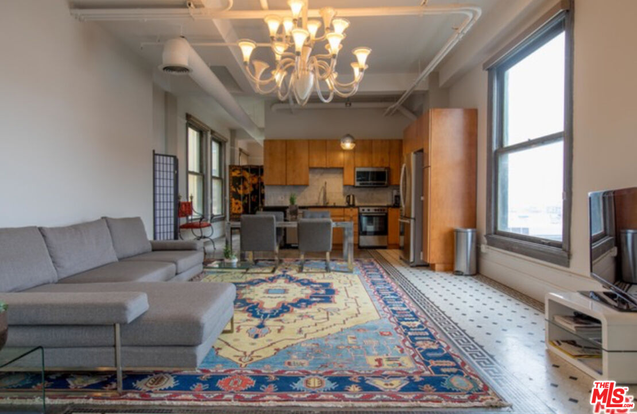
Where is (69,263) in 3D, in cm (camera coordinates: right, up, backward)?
(-211, -48, -285)

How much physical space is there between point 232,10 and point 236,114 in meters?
2.92

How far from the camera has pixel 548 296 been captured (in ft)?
7.81

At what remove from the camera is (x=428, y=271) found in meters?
4.98

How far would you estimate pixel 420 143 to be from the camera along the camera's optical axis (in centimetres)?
544

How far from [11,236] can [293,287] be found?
258 centimetres

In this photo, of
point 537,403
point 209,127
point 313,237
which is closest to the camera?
point 537,403

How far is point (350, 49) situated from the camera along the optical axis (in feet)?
16.9

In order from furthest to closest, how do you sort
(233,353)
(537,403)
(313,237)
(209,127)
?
(209,127) > (313,237) > (233,353) > (537,403)

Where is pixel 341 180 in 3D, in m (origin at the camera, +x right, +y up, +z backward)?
(0.55, 0.62, -7.96)

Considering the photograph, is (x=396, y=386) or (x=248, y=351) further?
(x=248, y=351)

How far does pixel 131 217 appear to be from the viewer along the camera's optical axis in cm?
456

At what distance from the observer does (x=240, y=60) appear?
4895 millimetres

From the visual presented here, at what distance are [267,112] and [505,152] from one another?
5.24m

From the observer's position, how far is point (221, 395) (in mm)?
1826

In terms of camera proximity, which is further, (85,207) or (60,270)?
(85,207)

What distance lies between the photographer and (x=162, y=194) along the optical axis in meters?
5.63

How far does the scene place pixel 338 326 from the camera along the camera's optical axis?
2.79 meters

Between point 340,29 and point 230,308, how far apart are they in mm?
2604

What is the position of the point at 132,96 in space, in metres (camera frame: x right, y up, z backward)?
(-2.64, 1.56, -4.77)

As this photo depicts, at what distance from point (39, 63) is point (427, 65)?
511 cm

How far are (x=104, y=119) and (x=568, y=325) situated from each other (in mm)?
5027

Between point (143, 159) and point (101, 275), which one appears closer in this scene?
point (101, 275)
